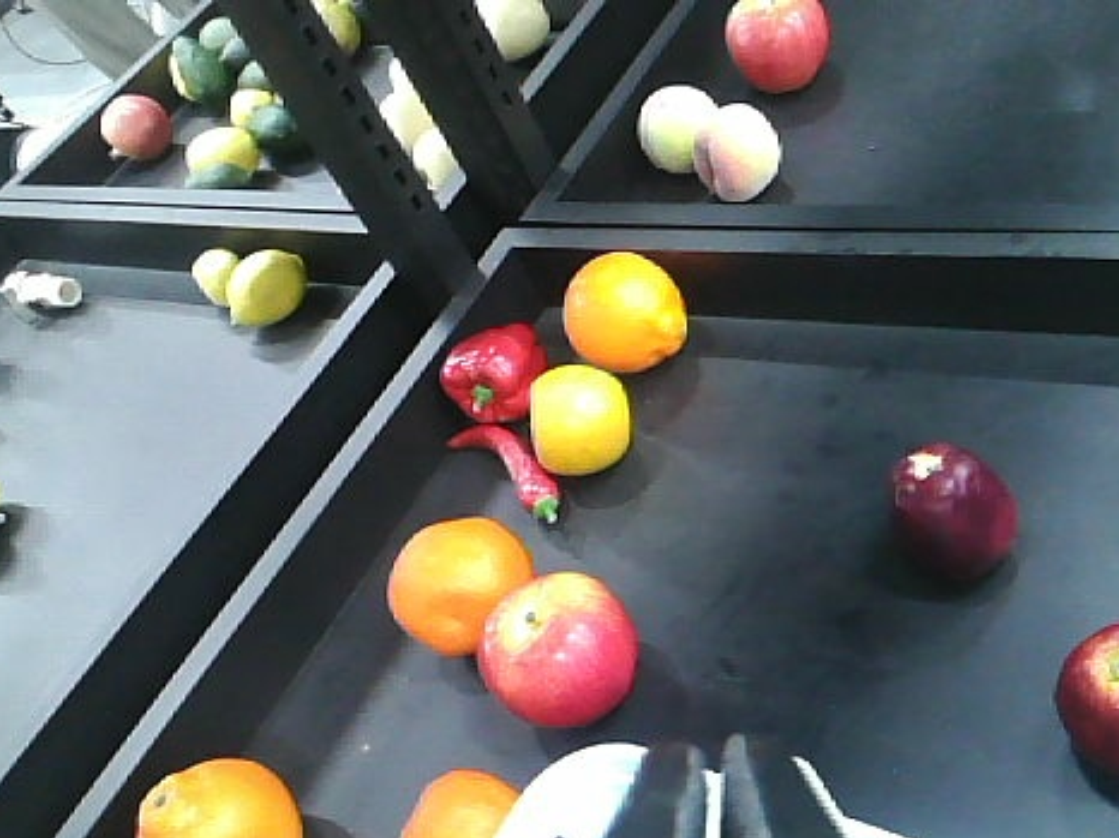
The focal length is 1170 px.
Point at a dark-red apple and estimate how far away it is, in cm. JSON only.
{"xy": [769, 49], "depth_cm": 110.4}
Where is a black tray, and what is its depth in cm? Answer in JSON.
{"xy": [844, 349], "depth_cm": 90.1}
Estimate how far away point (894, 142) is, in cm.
104.9
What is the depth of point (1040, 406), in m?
0.80
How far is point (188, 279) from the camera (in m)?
1.32
